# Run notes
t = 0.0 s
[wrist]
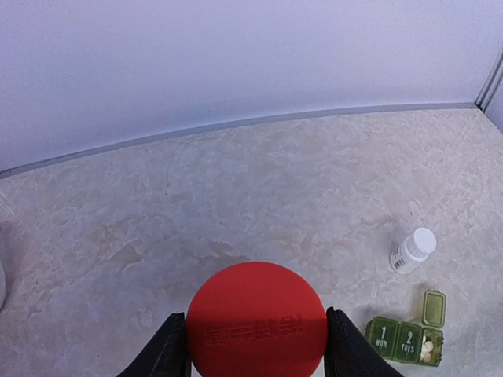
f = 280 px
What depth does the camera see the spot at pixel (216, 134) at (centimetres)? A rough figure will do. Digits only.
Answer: 42
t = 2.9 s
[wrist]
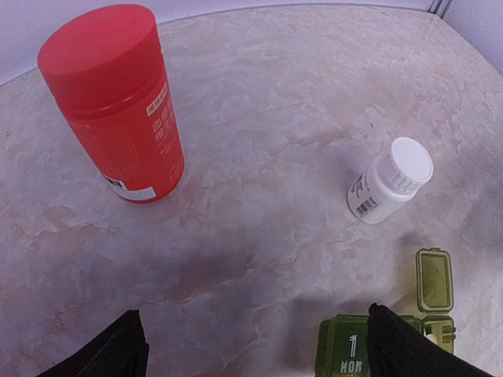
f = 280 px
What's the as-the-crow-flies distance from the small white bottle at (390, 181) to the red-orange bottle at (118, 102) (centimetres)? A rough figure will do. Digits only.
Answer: 13
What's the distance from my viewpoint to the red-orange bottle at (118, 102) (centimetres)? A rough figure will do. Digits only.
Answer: 9
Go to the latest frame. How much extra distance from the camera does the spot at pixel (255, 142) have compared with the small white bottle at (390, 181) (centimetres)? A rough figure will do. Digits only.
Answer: 6
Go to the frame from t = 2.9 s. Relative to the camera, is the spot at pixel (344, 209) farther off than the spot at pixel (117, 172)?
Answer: yep
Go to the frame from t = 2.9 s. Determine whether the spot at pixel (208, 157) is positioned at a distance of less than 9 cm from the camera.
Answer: nope
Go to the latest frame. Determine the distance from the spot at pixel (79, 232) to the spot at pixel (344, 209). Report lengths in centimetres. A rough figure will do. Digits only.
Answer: 18
